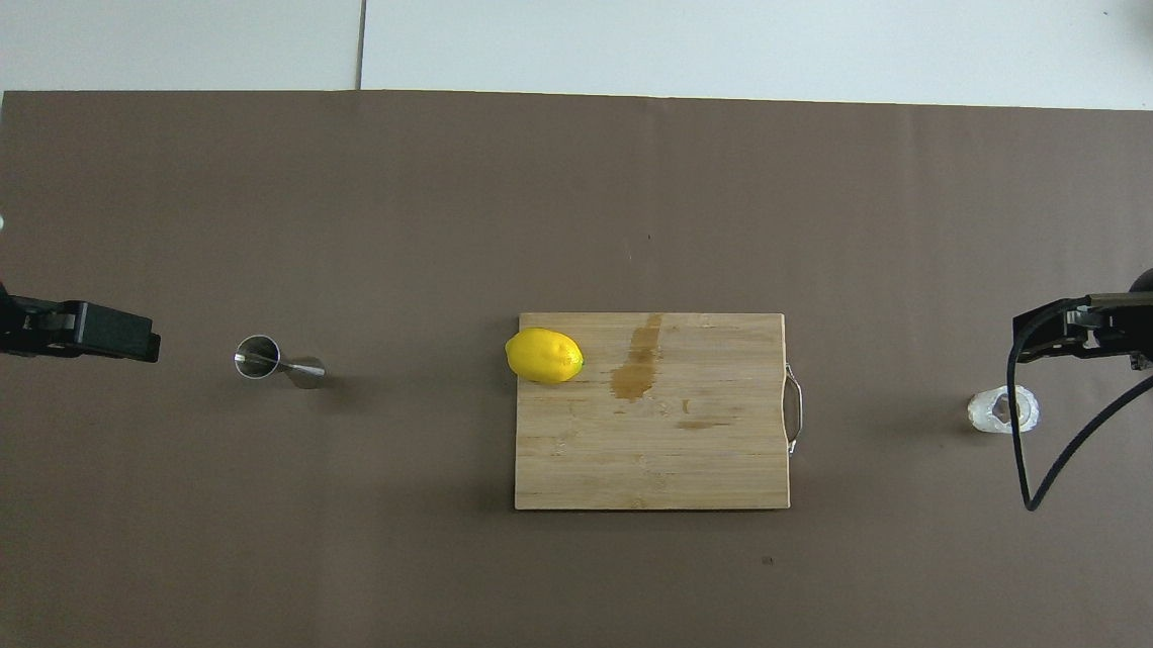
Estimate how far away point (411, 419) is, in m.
0.865
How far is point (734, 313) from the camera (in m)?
0.885
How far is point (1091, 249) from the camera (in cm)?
90.6
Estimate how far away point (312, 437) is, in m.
0.854
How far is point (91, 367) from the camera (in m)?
0.873
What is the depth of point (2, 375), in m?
0.868
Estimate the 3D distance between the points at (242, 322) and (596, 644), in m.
0.602
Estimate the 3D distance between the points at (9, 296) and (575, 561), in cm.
59.5
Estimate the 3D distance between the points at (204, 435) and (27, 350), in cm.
44.9
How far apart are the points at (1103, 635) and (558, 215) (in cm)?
85.6
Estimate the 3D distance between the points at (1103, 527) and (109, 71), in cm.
142.8
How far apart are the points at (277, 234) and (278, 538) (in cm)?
38.5
